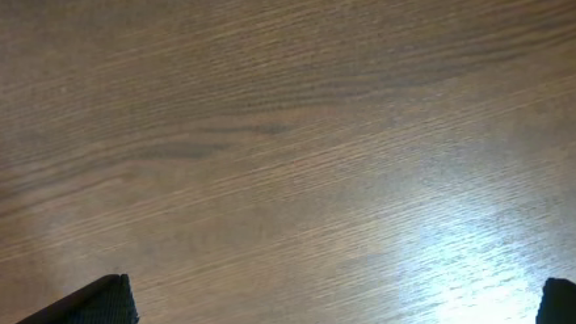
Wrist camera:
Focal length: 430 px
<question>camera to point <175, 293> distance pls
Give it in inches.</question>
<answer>Approximately 11.5 in.</answer>
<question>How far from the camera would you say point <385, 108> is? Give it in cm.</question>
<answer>Approximately 26.8 cm.</answer>
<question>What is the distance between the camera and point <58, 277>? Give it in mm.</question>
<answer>Approximately 288 mm.</answer>
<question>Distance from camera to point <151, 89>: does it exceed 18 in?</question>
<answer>Nope.</answer>
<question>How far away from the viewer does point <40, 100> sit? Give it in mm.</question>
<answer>Approximately 266 mm.</answer>
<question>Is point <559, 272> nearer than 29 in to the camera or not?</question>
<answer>Yep.</answer>
